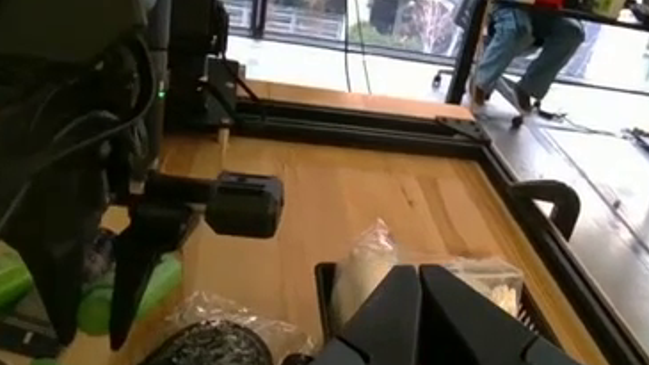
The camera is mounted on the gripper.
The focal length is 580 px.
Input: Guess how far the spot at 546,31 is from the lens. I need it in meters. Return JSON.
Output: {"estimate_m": 2.775}
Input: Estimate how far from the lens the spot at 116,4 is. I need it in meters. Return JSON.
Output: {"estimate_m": 0.199}
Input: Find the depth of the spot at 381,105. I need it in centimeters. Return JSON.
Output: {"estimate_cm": 78.7}
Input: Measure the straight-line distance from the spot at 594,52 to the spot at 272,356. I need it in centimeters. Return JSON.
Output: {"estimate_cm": 375.7}
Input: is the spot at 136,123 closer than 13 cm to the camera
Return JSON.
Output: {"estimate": false}
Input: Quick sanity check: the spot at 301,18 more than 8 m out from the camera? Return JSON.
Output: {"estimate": false}
